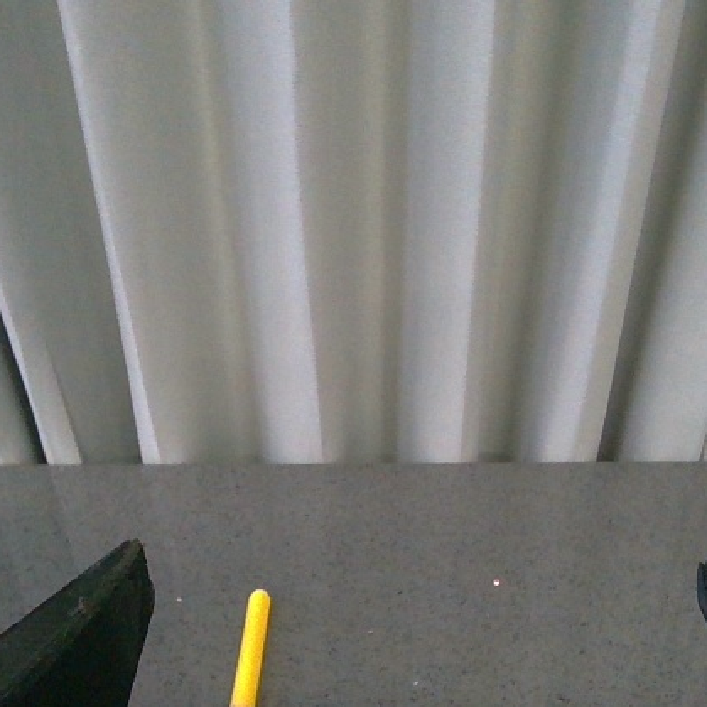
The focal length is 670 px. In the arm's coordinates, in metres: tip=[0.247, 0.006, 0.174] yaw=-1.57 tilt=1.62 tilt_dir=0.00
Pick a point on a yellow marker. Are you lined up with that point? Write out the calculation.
Yellow marker: at (248, 667)
Going straight down, the gripper lands: below the picture
Gap right in the picture ≈ -0.090 m
Gap up in the picture ≈ 0.237 m
Picture right, in the arm's axes = (cos(yaw), sin(yaw)) = (cos(-1.57), sin(-1.57)) = (0.001, -1.000)
Picture up, in the arm's axes = (-sin(yaw), cos(yaw)) = (1.000, 0.001)
Move = gap right × picture right + gap up × picture up = -0.090 × (0.001, -1.000) + 0.237 × (1.000, 0.001) = (0.237, 0.090) m
Goal = tip + move = (0.247, 0.006) + (0.237, 0.090) = (0.484, 0.096) m
Length of the move = √(0.237² + 0.090²) = 0.254 m
Lined up (within 0.02 m)? 0.254 ≥ 0.02, so no
